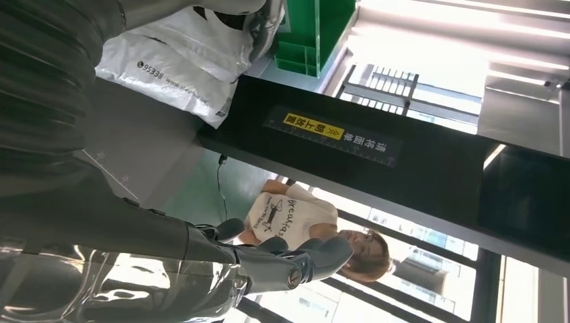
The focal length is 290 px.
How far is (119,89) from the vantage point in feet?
1.051

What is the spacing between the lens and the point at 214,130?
1.532ft

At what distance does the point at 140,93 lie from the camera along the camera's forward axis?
0.348 m

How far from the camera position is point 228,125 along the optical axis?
1.536 feet
